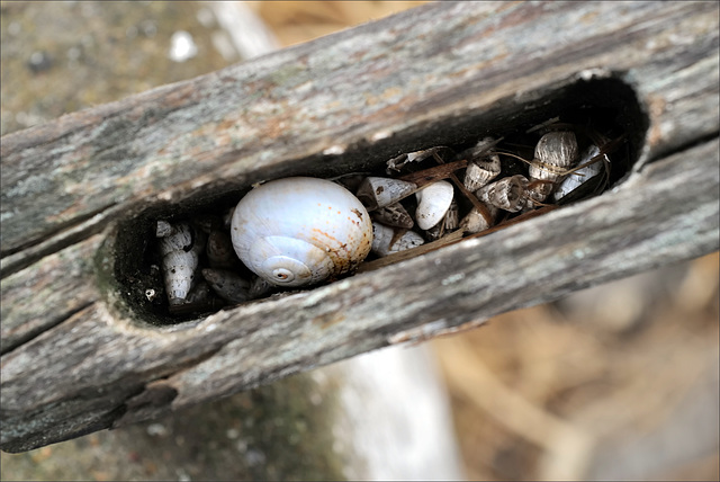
Along its longest axis, the mortise slot in wood measures 10.2 cm.
The white snail shell seen at x=300, y=231 lies at roughly 17.2 cm from the camera.
From the lens, the mortise slot in wood is about 17.3 cm away.
The width of the white snail shell seen at x=300, y=231 is 2.6 cm.
